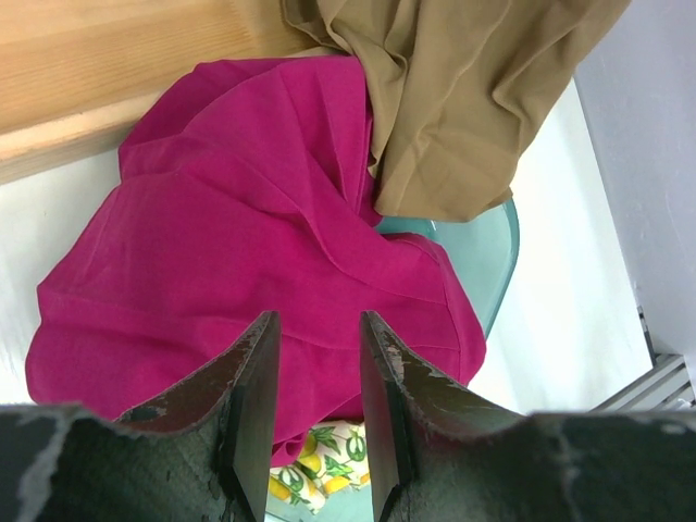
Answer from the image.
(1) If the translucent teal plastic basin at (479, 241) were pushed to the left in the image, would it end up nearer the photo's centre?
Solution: yes
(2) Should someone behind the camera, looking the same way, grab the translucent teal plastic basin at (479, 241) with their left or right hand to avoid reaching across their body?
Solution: right
